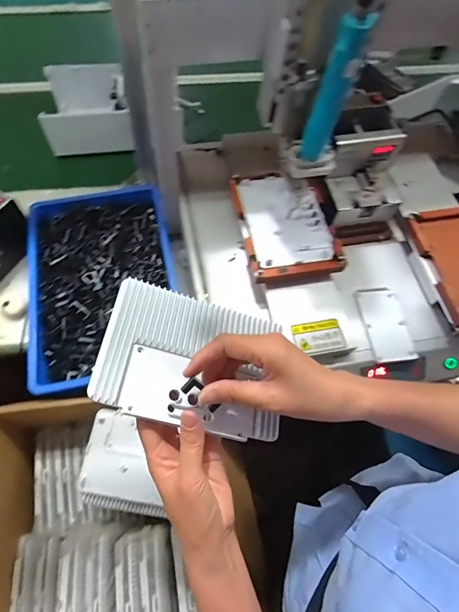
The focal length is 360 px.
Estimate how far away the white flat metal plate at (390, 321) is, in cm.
62.2
